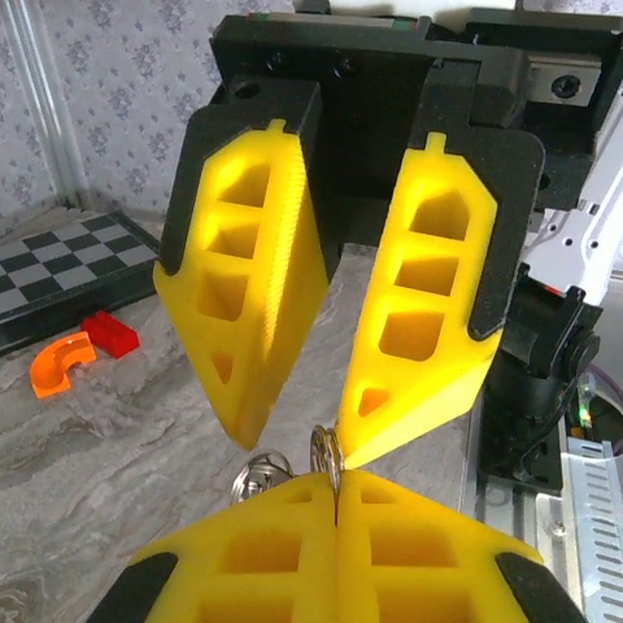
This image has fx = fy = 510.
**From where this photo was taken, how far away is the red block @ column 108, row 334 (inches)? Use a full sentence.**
The estimated depth of the red block @ column 108, row 334 from the camera is 21.8 inches.

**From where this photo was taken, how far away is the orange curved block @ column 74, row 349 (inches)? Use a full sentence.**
The estimated depth of the orange curved block @ column 74, row 349 from the camera is 21.2 inches.

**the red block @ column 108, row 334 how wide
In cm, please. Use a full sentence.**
The physical width of the red block @ column 108, row 334 comes out to 3.6 centimetres.

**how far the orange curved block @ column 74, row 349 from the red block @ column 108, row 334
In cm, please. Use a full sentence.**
Going straight from the orange curved block @ column 74, row 349 to the red block @ column 108, row 334 covers 3.7 centimetres.

